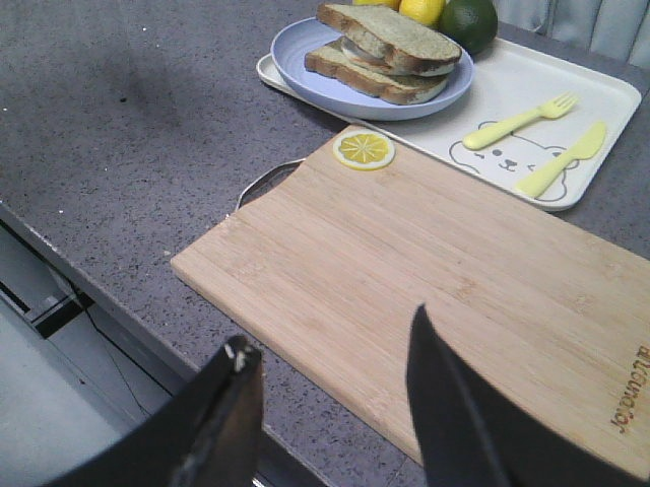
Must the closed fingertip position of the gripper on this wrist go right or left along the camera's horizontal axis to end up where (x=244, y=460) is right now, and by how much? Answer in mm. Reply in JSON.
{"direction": "left", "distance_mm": 18}

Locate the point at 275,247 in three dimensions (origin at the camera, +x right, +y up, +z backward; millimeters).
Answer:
(-36, -12, -389)

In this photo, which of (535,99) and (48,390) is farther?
(48,390)

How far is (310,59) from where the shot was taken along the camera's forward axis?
0.561 metres

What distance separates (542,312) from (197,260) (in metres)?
0.253

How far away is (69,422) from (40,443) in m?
0.069

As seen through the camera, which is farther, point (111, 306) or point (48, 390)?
point (48, 390)

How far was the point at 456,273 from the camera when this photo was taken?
377 millimetres

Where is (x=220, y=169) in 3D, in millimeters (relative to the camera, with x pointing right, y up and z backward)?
(-96, 59, -474)

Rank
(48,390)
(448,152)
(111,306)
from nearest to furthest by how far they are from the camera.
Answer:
(111,306) < (448,152) < (48,390)

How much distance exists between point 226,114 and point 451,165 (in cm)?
24.2

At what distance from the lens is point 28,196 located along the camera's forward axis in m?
0.443

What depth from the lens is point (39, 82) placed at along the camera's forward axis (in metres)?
0.565

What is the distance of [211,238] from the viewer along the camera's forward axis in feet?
1.289

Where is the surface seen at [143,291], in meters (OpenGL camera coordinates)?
(-0.134, -0.045, -0.378)

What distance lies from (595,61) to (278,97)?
1.349 ft

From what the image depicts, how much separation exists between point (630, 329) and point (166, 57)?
1.826 ft

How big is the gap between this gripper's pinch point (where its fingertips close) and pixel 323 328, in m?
0.227

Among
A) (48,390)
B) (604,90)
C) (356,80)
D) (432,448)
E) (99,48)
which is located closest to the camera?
(432,448)

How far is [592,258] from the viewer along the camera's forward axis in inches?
15.38

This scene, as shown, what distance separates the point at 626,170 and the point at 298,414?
397 mm

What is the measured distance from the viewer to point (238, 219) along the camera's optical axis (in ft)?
1.338

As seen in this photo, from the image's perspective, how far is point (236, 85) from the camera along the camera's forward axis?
575mm

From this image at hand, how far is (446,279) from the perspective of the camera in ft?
1.222

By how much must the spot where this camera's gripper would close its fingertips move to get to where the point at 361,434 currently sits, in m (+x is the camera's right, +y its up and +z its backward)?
(0.021, -0.093, -0.193)

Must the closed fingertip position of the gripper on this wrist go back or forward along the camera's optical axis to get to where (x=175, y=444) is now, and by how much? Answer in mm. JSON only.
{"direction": "back", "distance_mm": 45}
